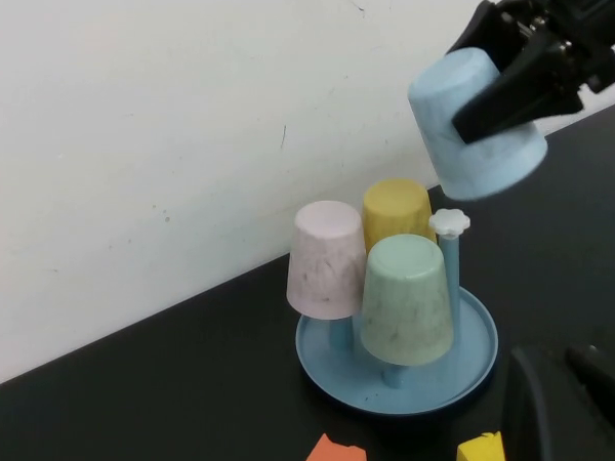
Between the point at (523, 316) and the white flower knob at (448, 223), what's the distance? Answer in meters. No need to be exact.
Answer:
0.18 m
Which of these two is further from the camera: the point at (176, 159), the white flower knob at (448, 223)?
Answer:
The point at (176, 159)
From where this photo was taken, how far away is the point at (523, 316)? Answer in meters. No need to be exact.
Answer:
0.64 m
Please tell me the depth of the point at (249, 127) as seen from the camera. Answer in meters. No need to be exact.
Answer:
0.68 m
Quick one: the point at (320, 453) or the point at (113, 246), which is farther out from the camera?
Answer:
The point at (113, 246)
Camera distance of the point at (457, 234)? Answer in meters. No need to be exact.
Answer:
0.52 m
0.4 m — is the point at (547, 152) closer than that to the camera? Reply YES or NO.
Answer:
NO
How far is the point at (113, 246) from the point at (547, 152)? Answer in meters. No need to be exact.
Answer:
0.65 m
